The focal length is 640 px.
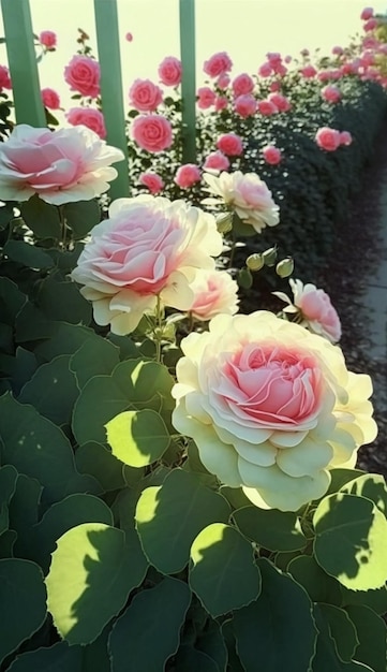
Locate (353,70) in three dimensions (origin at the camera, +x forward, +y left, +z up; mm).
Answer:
(7527, -1867, 3101)

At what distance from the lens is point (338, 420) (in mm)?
642

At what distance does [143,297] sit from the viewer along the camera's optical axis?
2.71ft

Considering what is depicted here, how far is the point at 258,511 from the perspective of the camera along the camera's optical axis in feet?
2.20

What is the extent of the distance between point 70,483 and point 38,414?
0.09 m

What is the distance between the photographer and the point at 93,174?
1.04 m

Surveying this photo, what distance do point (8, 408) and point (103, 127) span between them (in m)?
1.96

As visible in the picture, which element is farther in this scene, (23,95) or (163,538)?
(23,95)

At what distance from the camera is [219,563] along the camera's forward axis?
62 cm

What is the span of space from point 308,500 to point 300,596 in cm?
10

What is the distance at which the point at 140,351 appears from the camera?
108 cm

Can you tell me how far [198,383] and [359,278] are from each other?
3.90 m

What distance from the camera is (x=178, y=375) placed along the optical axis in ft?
2.19

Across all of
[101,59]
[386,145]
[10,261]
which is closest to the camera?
[10,261]

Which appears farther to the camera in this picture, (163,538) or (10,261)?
(10,261)

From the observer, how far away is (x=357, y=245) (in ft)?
16.2

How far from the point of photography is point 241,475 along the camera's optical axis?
585 mm

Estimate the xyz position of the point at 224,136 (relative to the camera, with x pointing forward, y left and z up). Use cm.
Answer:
(334, -16, 103)

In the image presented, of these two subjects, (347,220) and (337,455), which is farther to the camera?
(347,220)

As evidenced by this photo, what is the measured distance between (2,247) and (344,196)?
167 inches

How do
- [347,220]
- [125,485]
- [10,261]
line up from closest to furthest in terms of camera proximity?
[125,485] → [10,261] → [347,220]

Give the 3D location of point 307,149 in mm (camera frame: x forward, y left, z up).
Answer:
(4246, -749, 1226)

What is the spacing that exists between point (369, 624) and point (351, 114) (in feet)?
19.9
